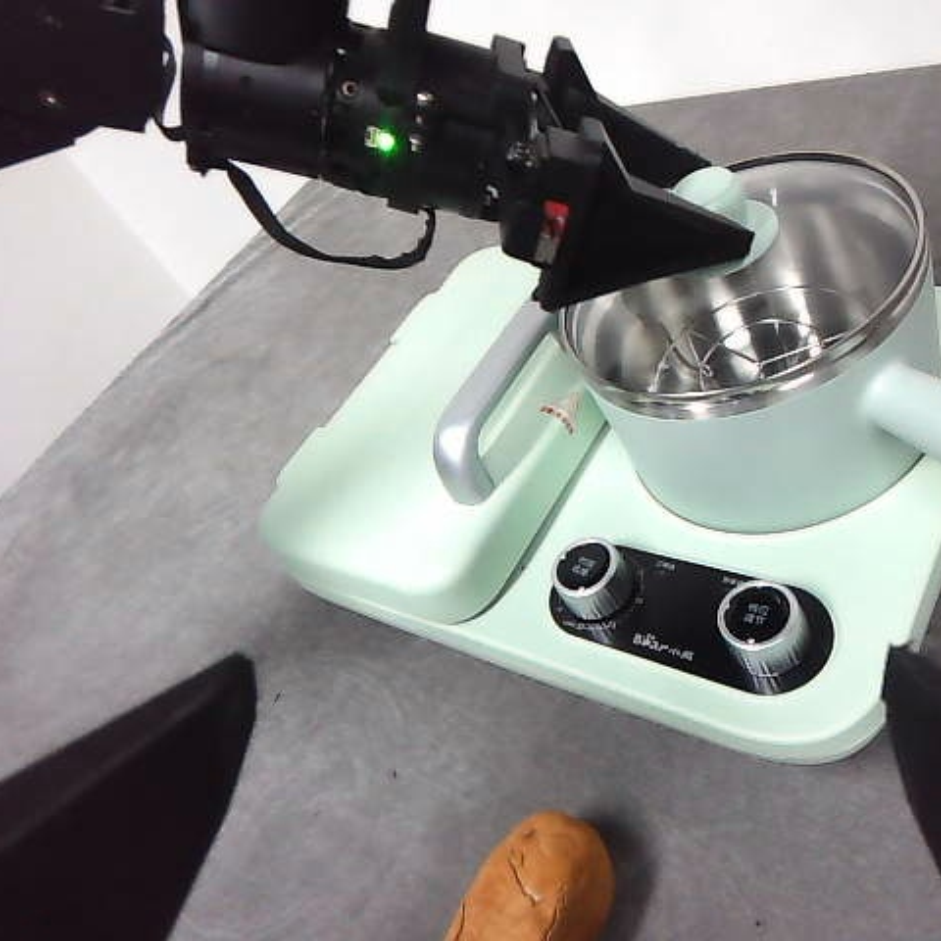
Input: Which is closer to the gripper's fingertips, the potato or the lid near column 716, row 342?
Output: potato
